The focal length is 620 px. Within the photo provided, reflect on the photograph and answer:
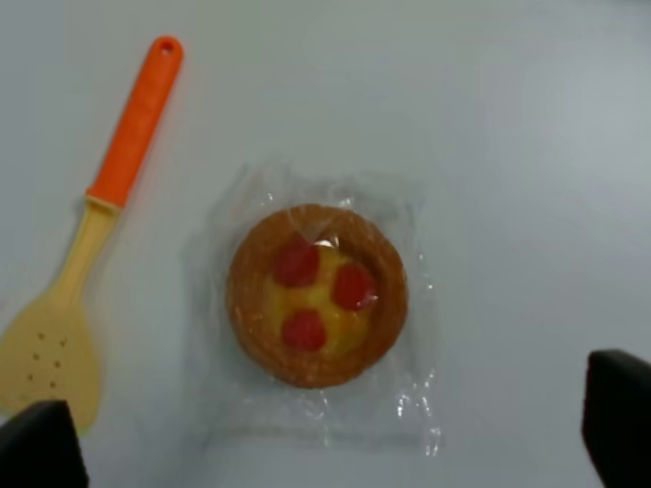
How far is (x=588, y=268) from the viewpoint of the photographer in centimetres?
28.3

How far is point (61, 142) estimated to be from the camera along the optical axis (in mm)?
289

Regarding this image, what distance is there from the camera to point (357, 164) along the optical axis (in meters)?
0.284

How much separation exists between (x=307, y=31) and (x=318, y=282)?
0.120 meters

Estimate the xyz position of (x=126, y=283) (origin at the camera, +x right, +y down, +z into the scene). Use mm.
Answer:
(-91, 20, 287)

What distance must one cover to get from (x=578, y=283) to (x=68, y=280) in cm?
22.9

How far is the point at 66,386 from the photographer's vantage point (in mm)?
282

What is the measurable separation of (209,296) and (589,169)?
0.602 ft

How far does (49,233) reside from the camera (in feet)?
0.941

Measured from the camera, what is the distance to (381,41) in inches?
11.25

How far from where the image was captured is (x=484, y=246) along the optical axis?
28.3 centimetres

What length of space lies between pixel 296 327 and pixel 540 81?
0.158 metres

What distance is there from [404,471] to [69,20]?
10.16 inches

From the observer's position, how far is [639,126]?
0.932 ft

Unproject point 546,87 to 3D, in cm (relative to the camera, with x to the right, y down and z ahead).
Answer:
(10.1, -6.9, 28.5)

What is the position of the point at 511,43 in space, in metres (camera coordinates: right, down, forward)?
(0.085, -0.090, 0.286)

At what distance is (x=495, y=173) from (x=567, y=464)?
0.441 ft

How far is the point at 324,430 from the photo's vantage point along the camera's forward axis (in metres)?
0.285
